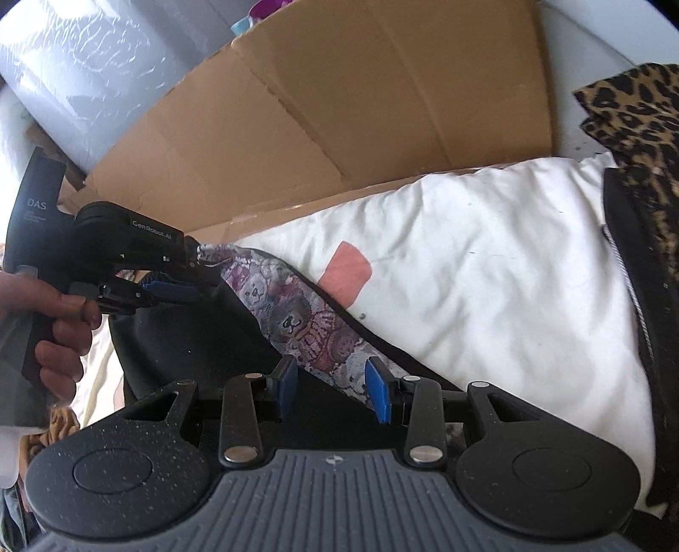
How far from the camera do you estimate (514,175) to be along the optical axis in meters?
0.21

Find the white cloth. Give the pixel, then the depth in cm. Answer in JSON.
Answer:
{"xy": [487, 263], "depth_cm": 19.8}

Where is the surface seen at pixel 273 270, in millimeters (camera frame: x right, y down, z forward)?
(-56, -14, 281)

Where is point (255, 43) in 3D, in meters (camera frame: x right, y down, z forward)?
(-0.065, -0.195, 0.191)

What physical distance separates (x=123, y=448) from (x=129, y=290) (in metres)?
0.20

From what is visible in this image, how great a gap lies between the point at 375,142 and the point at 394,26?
0.406 feet

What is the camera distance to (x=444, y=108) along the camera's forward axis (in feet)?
0.73

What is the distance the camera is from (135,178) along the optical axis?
1.419 feet

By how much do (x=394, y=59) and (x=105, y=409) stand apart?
0.54 m

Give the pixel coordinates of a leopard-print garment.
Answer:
(637, 119)

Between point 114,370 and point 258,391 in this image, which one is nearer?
point 258,391

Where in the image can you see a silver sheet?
(85, 63)

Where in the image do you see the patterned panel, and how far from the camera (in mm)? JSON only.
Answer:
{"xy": [306, 322], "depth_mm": 243}

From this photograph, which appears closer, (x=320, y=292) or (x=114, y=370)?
(x=320, y=292)

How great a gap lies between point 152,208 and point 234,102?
13.13 inches

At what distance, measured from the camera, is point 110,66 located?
11.05 inches

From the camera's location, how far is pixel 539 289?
170 millimetres

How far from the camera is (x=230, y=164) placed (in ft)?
1.18

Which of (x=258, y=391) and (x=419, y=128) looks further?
(x=419, y=128)

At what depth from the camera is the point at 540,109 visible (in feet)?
0.62

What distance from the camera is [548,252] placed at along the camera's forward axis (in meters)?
0.18
